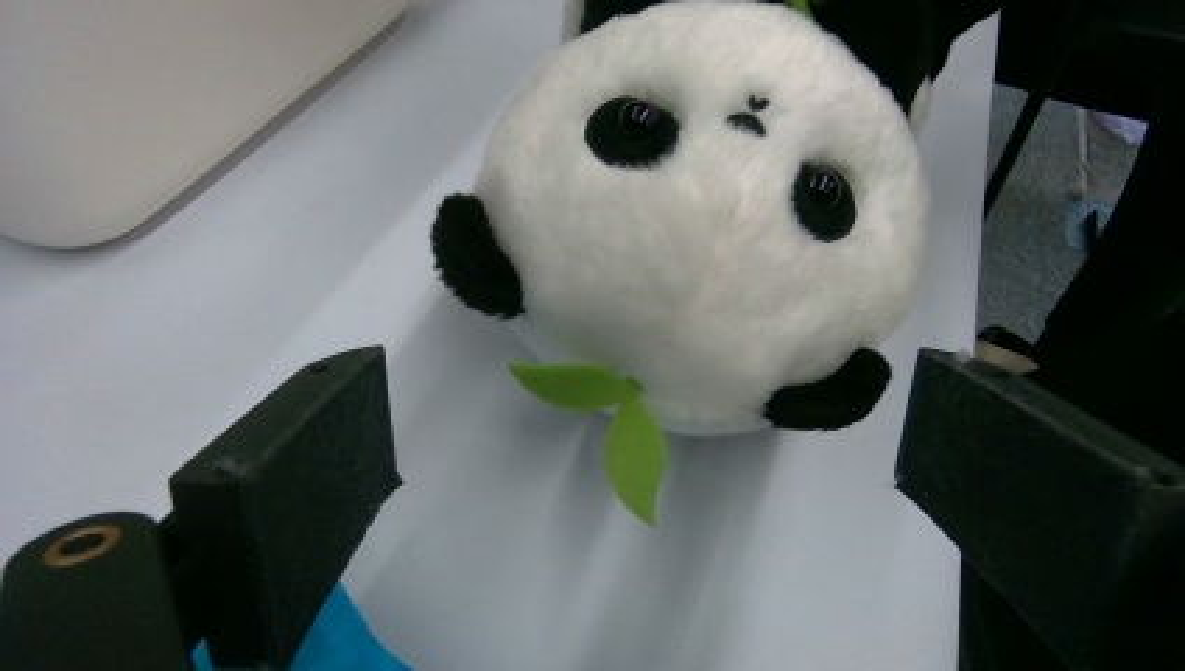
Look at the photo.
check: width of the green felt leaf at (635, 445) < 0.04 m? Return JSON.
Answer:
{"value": true}
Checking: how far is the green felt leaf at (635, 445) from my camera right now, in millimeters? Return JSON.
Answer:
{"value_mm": 161}
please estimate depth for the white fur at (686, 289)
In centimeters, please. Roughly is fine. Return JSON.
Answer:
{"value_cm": 14}
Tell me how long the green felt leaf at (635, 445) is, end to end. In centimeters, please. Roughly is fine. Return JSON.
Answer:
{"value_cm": 3}
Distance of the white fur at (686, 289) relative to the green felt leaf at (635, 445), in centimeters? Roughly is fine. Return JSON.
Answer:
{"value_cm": 4}
